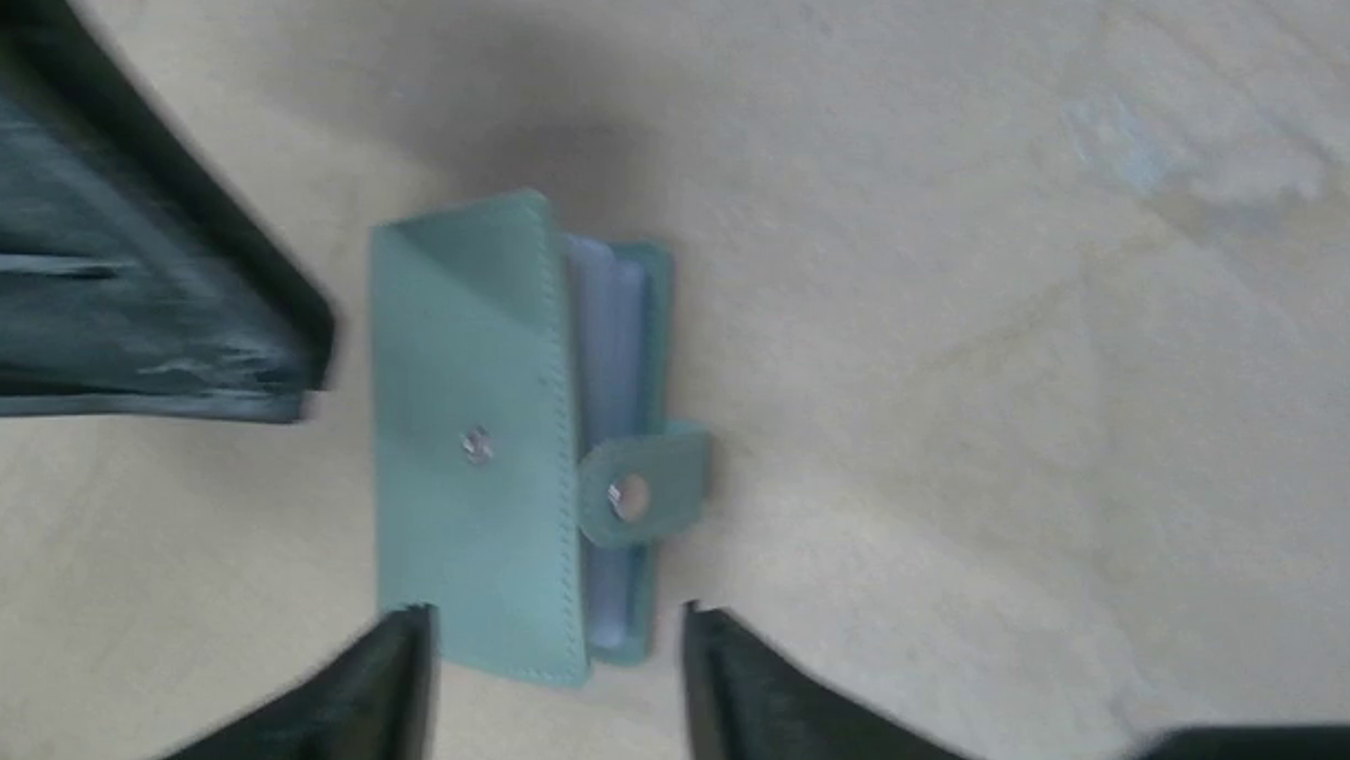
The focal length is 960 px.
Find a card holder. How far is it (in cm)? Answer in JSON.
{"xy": [499, 495], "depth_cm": 21.7}
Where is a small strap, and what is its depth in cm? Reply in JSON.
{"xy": [648, 473], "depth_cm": 20.5}
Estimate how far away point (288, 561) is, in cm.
28.5
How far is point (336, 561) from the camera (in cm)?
27.7
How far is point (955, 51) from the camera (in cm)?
19.7
